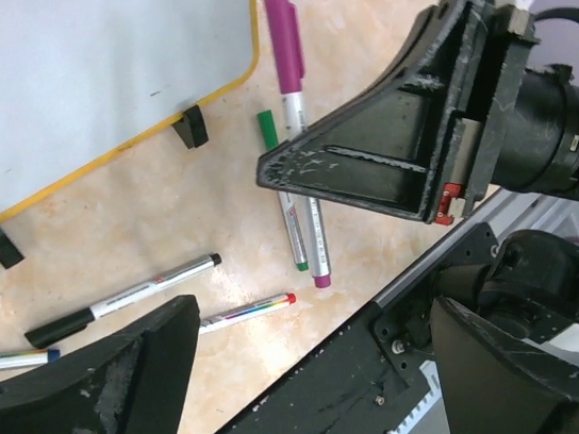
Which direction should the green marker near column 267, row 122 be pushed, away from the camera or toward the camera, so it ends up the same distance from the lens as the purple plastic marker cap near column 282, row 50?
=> Toward the camera
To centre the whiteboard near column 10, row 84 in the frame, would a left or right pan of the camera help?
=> Left
